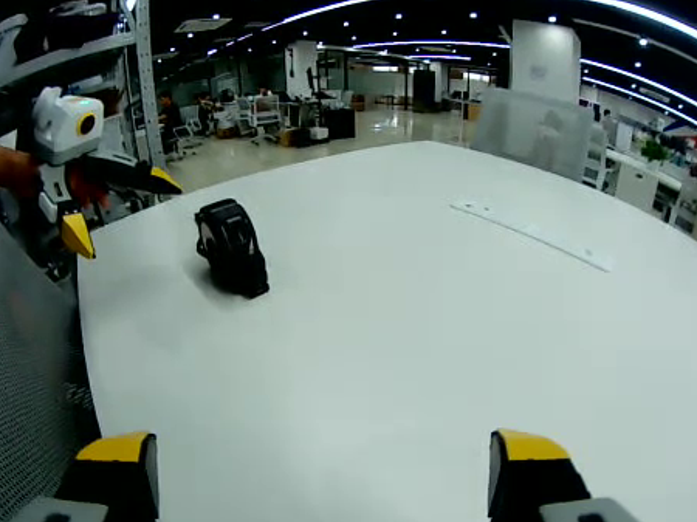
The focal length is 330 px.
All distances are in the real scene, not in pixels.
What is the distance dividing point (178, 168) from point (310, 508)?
451.1 cm

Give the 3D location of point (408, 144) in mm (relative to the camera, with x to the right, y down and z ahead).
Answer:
(206, -396, 1059)

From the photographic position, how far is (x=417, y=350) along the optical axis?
0.866 feet

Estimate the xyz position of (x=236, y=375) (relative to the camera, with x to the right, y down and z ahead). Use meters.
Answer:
(-0.088, 0.090, 0.237)

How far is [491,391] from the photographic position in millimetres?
224

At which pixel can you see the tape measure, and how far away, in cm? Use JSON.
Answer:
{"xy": [230, 248], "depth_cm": 31.3}

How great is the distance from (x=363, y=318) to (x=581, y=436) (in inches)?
8.76

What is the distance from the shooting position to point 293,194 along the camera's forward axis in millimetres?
599

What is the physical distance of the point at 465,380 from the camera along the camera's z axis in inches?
9.26

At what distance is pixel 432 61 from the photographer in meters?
5.522

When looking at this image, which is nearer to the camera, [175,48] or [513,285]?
[513,285]

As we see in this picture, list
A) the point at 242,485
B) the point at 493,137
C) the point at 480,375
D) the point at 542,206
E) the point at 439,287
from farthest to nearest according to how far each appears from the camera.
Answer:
the point at 493,137
the point at 542,206
the point at 439,287
the point at 480,375
the point at 242,485

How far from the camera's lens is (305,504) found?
0.151 meters

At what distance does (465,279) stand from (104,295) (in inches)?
17.29

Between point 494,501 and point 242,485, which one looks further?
point 242,485

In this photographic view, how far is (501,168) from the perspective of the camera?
86.1 cm

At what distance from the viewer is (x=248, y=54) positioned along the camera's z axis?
529.8 centimetres

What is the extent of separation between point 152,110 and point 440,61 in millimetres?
6324
